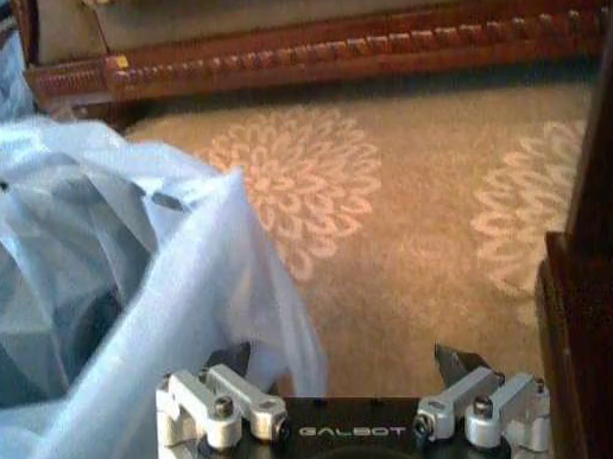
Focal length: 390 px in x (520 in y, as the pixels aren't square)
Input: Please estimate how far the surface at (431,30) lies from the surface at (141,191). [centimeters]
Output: about 56.1 cm
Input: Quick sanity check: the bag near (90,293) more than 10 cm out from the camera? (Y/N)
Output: Y
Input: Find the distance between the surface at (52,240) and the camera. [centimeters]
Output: about 31.4 cm
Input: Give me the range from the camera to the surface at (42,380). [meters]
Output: about 0.293 m
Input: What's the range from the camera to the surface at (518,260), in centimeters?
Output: about 51.2 cm
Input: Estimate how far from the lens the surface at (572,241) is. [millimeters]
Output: about 393 mm
